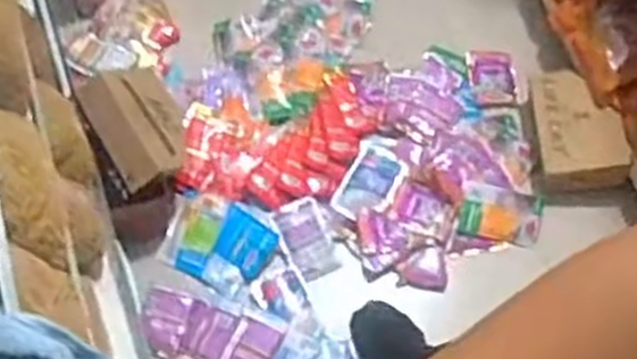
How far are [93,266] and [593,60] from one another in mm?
931

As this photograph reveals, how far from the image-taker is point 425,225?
4.958 feet

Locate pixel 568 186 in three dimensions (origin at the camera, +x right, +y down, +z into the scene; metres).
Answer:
(0.442, 0.013, 1.544)

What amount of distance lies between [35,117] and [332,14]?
90.0 cm

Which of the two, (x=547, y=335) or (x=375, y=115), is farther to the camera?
(x=375, y=115)

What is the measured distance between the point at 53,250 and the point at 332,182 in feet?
2.575

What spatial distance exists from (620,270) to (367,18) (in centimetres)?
141.4

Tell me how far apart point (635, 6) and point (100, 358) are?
48.27 inches

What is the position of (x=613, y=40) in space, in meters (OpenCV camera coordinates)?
(0.505, -0.238, 1.500)

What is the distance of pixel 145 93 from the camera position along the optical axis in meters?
1.482

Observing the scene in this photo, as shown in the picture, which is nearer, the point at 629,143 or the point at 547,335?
the point at 547,335

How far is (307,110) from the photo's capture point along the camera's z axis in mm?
1591

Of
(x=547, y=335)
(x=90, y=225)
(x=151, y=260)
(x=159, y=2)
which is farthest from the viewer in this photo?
(x=159, y=2)

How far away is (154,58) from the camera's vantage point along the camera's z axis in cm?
167.4

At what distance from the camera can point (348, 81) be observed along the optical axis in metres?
1.640

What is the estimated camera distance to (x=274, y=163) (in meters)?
1.549

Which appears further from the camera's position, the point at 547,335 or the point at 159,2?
the point at 159,2

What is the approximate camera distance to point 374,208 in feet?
5.024

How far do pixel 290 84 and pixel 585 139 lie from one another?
1.750 feet

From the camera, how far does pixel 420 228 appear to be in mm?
1512

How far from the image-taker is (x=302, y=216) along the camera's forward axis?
4.993 feet

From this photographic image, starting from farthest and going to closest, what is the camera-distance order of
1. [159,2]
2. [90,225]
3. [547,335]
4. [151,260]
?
1. [159,2]
2. [151,260]
3. [90,225]
4. [547,335]

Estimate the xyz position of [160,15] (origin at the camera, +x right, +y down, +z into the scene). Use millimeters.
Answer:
(-313, -325, 1704)
